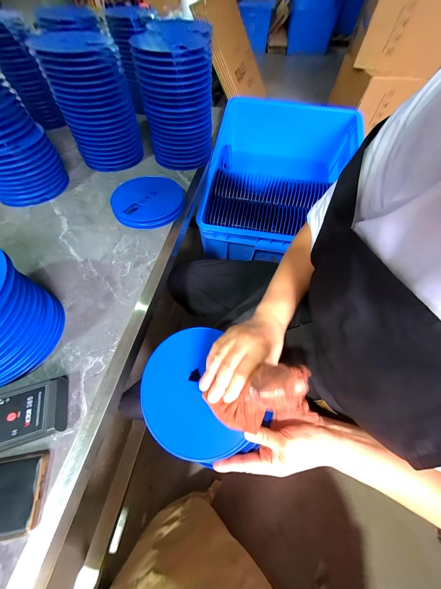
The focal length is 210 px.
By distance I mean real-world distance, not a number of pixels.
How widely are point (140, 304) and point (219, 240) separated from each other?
0.35 meters

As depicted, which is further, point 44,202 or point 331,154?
point 331,154

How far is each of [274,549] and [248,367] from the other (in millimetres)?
624

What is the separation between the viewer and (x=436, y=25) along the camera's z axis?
102.5cm

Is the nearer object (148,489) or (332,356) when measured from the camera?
(332,356)

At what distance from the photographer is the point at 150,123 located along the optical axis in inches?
21.57

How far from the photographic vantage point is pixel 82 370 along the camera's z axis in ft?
1.11

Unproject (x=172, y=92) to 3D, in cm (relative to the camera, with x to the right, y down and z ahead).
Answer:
(-10.7, -45.2, 47.4)

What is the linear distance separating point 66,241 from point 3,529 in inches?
18.12

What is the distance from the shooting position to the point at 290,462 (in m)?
0.27

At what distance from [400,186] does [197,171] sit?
559 millimetres

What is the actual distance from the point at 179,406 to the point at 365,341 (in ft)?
0.80

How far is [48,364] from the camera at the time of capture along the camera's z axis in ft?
1.11

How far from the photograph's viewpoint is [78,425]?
0.30 metres

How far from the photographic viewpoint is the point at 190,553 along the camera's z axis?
1.243 ft

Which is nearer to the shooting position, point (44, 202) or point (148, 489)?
point (44, 202)

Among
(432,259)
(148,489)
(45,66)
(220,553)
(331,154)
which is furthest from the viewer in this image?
(331,154)

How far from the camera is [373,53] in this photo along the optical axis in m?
1.10

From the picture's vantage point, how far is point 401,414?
0.20 metres

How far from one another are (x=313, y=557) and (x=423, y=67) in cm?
215.7

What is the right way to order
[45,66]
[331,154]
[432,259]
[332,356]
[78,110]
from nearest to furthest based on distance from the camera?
1. [432,259]
2. [332,356]
3. [45,66]
4. [78,110]
5. [331,154]

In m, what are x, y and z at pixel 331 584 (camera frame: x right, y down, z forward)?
(0.268, 0.700, 0.513)

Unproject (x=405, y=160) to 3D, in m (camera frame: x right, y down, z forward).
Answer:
(0.160, -0.116, 0.183)
